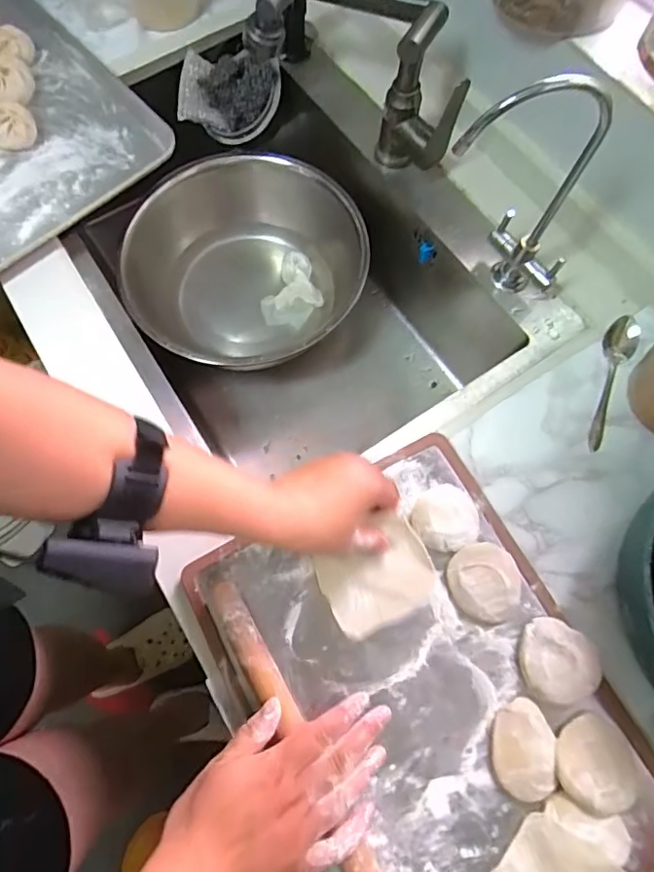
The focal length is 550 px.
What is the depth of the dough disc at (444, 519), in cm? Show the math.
Opposite edges: (427, 489), (462, 547)
Real span ≈ 6.3 cm
Apparent span = √((462 - 427)² + (547 - 489)²) = 68 px
Depth = focal length · real span / apparent span = 550 · 6.3 / 68 = 51.0 cm
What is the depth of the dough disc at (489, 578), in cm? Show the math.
Opposite edges: (485, 541), (485, 625)
Real span ≈ 7.4 cm
Apparent span = 625 - 541 = 84 px
Depth = focal length · real span / apparent span = 550 · 7.4 / 84 = 48.5 cm
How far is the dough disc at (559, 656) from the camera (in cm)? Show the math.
Opposite edges: (558, 618), (558, 706)
Real span ≈ 7.4 cm
Apparent span = 706 - 618 = 88 px
Depth = focal length · real span / apparent span = 550 · 7.4 / 88 = 46.2 cm
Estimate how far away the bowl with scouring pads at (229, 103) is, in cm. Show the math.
Opposite edges: (177, 95), (281, 95)
Real span ≈ 14.3 cm
Apparent span = 281 - 177 = 104 px
Depth = focal length · real span / apparent span = 550 · 14.3 / 104 = 75.6 cm
